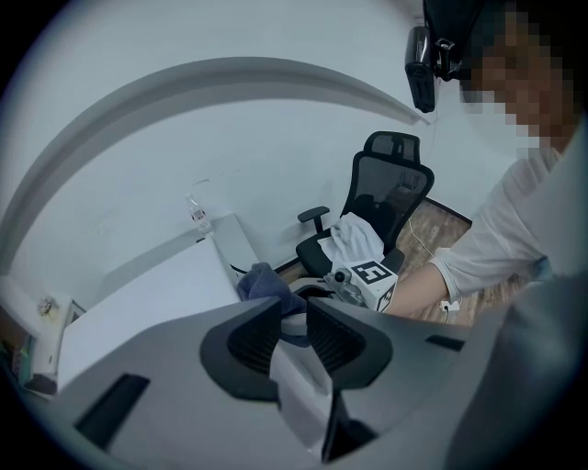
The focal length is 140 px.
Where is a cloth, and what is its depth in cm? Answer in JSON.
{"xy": [354, 240], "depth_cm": 78.7}
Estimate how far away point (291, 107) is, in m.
0.623
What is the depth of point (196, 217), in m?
0.529
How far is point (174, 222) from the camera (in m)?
0.612
